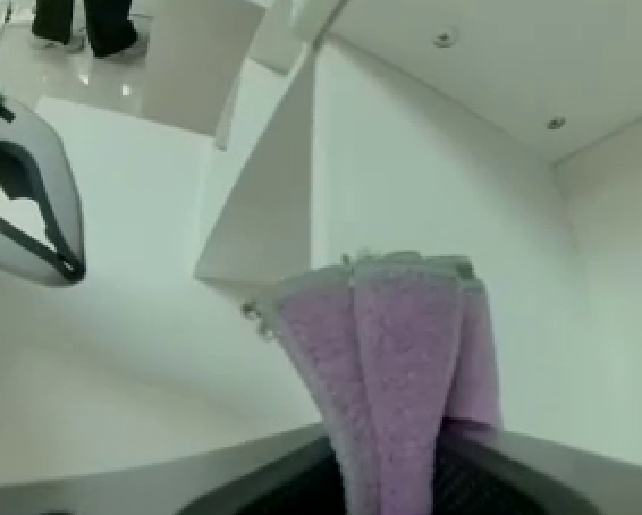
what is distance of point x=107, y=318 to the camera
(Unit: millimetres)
Approximately 521 mm
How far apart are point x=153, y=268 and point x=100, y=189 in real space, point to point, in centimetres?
Approximately 17.2 cm
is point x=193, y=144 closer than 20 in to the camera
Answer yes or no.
No
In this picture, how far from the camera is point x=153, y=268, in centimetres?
Approximately 57.7 cm
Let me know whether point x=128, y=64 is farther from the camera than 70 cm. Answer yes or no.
Yes
